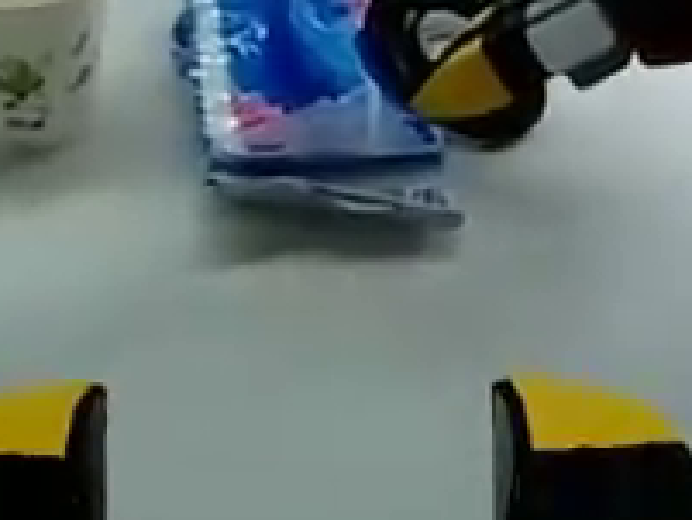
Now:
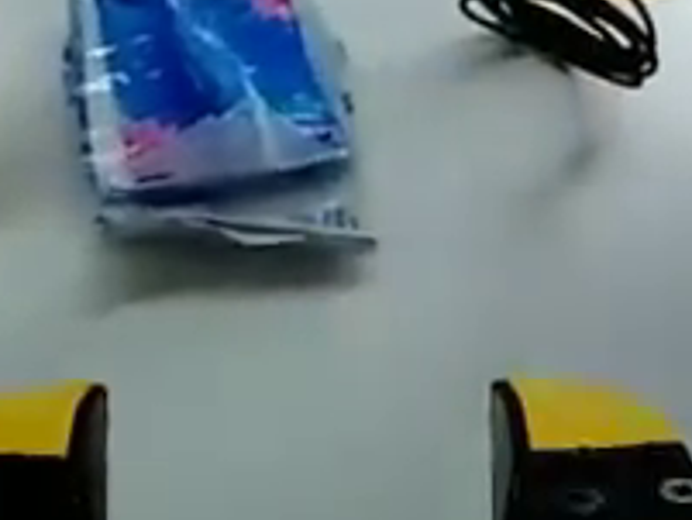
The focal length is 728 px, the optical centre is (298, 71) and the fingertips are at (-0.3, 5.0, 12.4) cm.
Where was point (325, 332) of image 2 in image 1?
[411, 300]
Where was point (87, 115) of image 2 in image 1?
[202, 84]
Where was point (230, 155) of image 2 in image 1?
[340, 135]
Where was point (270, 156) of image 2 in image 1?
[373, 142]
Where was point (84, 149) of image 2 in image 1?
[198, 116]
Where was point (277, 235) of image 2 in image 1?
[377, 205]
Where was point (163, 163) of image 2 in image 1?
[275, 136]
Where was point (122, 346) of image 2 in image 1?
[224, 305]
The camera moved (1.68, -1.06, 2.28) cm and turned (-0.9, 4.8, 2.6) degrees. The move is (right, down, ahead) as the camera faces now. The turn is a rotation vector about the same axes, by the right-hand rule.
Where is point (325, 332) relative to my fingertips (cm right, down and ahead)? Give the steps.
Same point in image 1: (411, 300)
Lens distortion: small
Without the rotation = (411, 300) rotated by (0.9, -4.8, -2.6) degrees = (359, 281)
Disparity in y = 281 − 332 = -51 px
Pixels from centre = 281 − 71 = 210 px
Depth = (focal length × move down − pixels from centre × move ahead) ÷ disparity = (728 × (-1.06) − 210 × 2.28) ÷ (-51) = (-771.68 − 478.8) ÷ (-51) = -1250.48 ÷ (-51) = 24.5 cm
Right of the camera ≈ 0.9 cm
Down from the camera ≈ 9.2 cm
From the fingertips = (right, down, depth) − fingertips = (0.9, 9.2, 24.5) − (-0.3, 5.0, 12.4) = (1.2, 4.2, 12.1) cm
Is that point where the fingertips would close? no
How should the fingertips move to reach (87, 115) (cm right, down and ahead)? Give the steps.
Same point in image 1: (202, 84)
Lens distortion: too large to triangulate
Depth by eye ≈ 27.7 cm
Right of the camera ≈ -8.3 cm
Down from the camera ≈ 1.7 cm
From the fingertips = (right, down, depth) − fingertips = (-8.3, 1.7, 27.7) − (-0.3, 5.0, 12.4) = (-8.0, -3.3, 15.3) cm
Is that point where the fingertips would close? no
